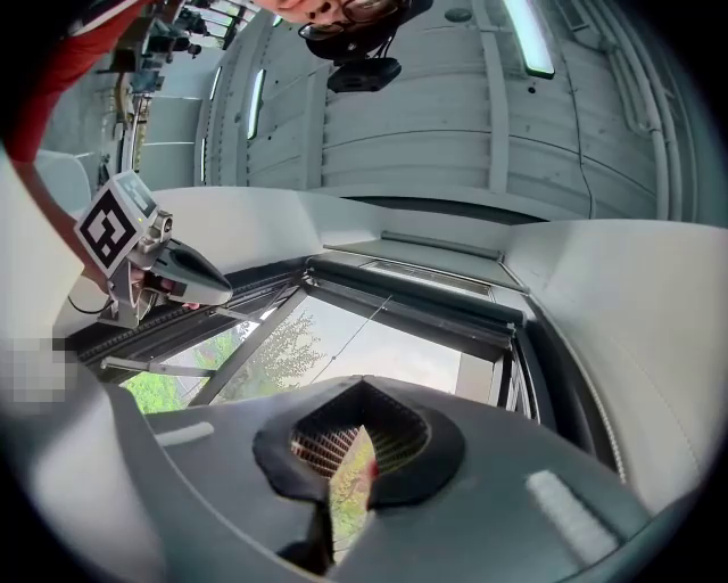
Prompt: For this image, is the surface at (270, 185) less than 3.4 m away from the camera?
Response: yes

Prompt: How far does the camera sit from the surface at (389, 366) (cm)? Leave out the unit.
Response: 40.8

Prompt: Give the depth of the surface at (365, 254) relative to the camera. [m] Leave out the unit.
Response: 0.609

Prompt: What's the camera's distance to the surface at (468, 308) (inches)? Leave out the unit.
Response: 15.1

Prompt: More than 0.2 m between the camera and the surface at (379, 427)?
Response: no

